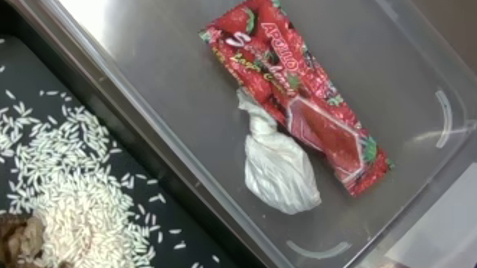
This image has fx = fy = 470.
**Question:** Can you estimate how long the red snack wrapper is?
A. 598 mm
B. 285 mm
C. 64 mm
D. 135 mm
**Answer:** D

